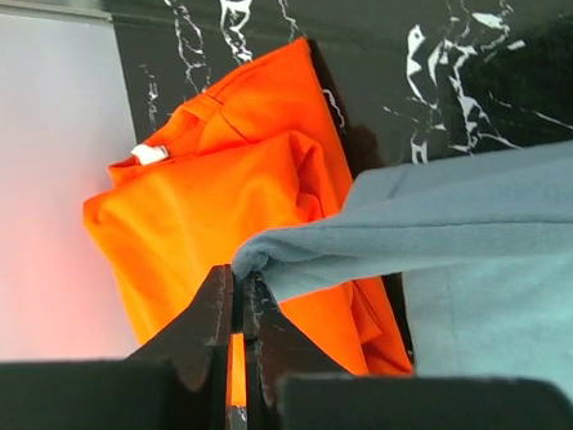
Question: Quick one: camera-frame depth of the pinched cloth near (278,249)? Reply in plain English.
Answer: Somewhere near 5.5 inches.

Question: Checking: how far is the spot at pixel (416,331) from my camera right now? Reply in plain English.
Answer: Approximately 10.5 inches.

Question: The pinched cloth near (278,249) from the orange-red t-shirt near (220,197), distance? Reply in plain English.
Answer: About 5.1 inches apart.

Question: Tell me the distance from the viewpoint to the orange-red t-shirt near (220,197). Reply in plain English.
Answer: 10.4 inches from the camera.

